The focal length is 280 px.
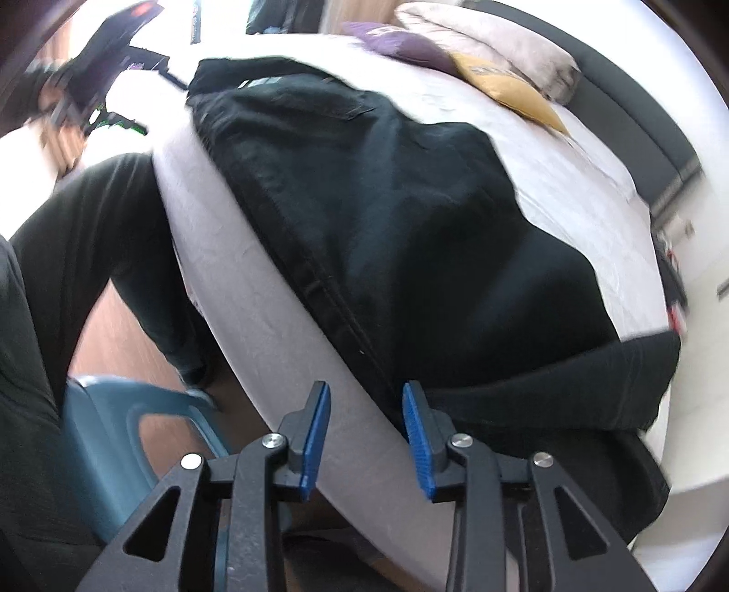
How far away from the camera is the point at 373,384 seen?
13.9 centimetres

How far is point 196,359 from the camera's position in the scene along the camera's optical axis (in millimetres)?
560

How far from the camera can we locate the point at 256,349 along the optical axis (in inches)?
5.69

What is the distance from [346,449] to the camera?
0.435 feet

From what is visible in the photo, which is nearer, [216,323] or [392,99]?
[216,323]

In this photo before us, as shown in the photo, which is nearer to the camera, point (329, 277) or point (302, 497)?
point (302, 497)

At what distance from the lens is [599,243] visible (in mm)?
339

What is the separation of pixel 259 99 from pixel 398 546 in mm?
365

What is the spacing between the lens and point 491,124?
1.519 feet

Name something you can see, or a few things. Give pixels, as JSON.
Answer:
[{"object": "jeans", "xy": [410, 237]}]

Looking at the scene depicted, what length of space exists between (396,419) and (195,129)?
0.312 m

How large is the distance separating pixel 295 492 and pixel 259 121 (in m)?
0.256

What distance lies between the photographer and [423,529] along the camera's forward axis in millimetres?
120

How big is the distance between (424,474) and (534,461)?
3.2cm

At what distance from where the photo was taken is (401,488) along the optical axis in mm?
129

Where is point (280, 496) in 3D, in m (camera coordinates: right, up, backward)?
(-0.023, -0.048, -0.061)

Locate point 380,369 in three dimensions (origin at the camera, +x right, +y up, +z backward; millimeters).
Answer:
(7, -26, -138)

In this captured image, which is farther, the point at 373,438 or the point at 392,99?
the point at 392,99
